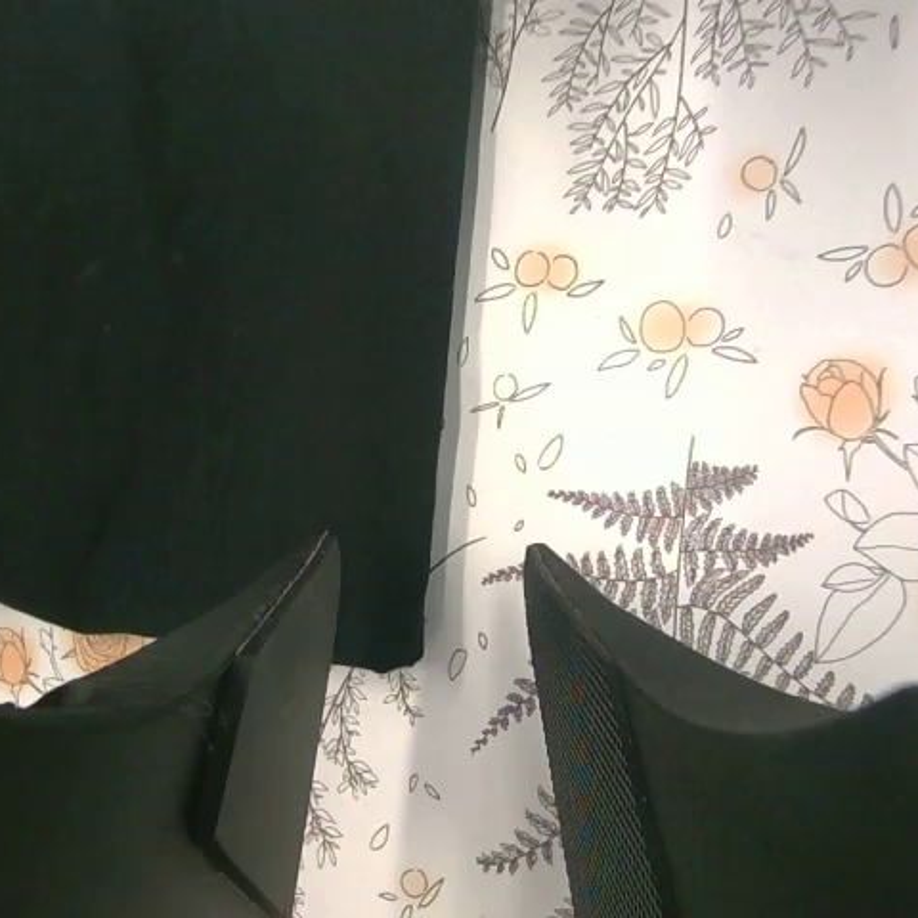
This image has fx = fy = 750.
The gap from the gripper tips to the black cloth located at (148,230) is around 5.5 inches.
